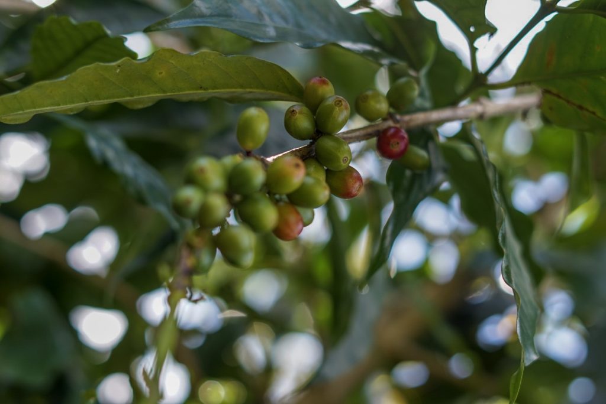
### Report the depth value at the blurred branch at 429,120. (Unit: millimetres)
Around 385 mm

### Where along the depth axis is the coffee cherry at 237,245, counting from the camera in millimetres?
Around 300 mm

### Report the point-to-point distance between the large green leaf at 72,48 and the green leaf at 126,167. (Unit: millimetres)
Around 64 mm

